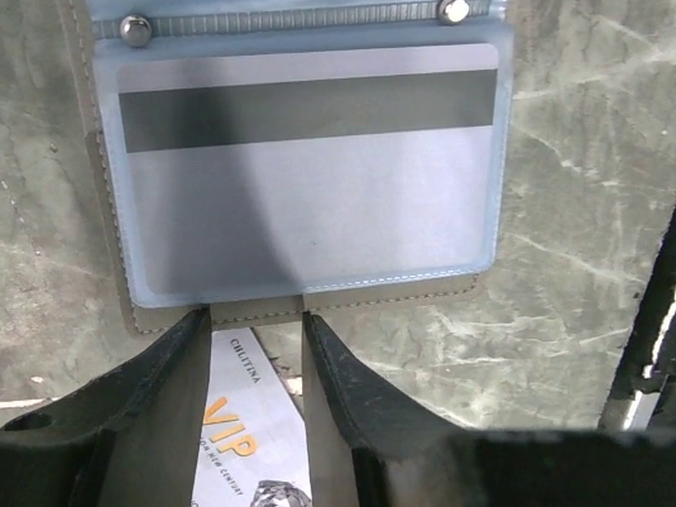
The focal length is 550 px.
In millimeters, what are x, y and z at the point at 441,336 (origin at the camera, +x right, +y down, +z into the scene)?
(33, 27, 179)

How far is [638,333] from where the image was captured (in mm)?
199

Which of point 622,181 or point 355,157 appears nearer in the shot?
point 355,157

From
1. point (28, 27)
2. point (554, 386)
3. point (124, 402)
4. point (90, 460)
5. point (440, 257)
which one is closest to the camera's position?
point (90, 460)

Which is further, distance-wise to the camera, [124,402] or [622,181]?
[622,181]

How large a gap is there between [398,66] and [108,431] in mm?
96

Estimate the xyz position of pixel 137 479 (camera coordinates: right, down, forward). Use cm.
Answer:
(-2.6, 3.0, 6.9)

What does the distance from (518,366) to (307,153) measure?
113 mm

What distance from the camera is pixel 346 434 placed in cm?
7.1

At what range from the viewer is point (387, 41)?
0.126 meters

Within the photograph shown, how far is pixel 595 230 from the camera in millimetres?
174

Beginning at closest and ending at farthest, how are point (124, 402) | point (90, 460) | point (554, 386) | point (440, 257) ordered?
point (90, 460) → point (124, 402) → point (440, 257) → point (554, 386)

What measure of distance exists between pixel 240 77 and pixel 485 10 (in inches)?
2.39

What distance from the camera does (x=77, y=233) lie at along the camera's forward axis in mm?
137

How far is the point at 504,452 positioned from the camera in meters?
0.034

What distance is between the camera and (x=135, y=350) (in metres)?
0.156

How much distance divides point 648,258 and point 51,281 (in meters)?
0.181

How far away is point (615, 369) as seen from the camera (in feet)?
0.673

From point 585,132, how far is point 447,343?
0.243ft

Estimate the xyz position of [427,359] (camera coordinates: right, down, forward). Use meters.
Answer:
(0.029, 0.035, 0.182)

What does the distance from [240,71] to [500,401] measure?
145mm

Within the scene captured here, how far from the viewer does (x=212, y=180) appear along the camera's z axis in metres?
0.123

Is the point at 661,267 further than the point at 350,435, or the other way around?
the point at 661,267
